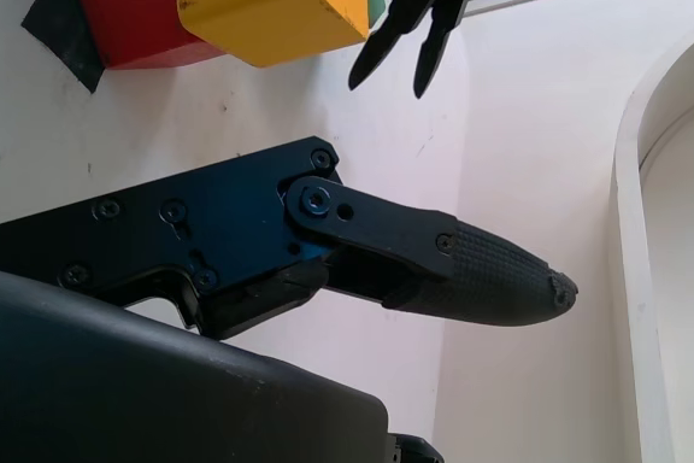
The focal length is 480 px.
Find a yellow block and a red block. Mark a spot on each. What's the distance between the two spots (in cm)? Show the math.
Yellow block: pixel (264, 29), depth ≈ 15.5 cm
Red block: pixel (139, 33), depth ≈ 16.5 cm
Difference across the image ≈ 4.6 cm
Depth difference = 16.5 − 15.5 = 1.0 cm
Total distance = √(difference across the image² + depth difference²) = √(4.6² + 1.0²) = 4.7 cm
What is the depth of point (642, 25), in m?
0.91
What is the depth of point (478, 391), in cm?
75.3
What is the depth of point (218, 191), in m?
0.09
